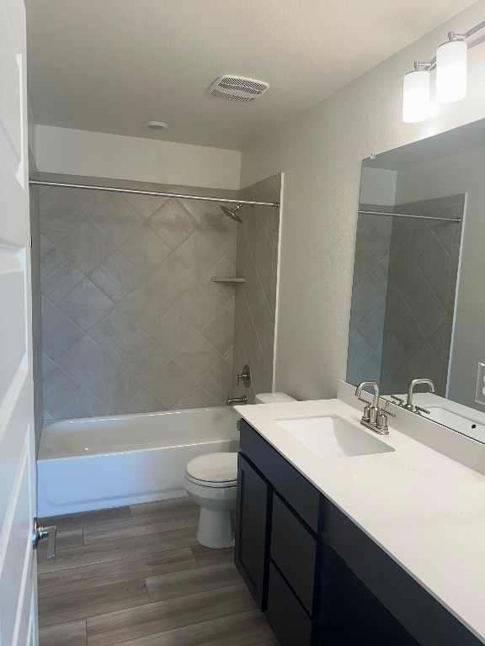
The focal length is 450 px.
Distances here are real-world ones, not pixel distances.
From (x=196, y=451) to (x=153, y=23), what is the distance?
93.0 inches

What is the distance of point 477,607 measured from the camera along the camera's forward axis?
2.88 feet

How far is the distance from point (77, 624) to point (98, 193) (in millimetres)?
2644

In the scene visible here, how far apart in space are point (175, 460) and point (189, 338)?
1.07 metres

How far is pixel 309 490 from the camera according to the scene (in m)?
1.46

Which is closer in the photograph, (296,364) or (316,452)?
(316,452)

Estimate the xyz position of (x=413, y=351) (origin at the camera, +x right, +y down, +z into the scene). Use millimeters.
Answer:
(718, 118, 1884)

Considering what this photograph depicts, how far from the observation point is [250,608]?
2031mm

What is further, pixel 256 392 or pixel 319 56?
pixel 256 392

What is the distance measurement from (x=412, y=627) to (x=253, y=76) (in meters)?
2.23

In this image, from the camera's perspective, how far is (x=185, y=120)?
2871mm

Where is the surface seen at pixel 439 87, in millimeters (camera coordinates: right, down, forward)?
(661, -794, 1513)

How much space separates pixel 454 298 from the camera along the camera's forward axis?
5.47 ft

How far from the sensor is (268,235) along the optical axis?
122 inches

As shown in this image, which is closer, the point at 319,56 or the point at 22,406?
the point at 22,406

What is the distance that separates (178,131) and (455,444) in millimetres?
2619

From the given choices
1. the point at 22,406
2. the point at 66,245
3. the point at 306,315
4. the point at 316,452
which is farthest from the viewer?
the point at 66,245

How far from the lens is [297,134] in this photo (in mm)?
2689

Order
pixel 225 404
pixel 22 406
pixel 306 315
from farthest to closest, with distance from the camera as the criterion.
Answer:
pixel 225 404, pixel 306 315, pixel 22 406

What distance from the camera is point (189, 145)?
3.46m

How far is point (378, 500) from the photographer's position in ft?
4.25

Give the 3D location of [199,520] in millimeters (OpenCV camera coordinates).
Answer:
(-258, 1173, 2672)

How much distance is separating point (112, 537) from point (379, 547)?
1.89 m
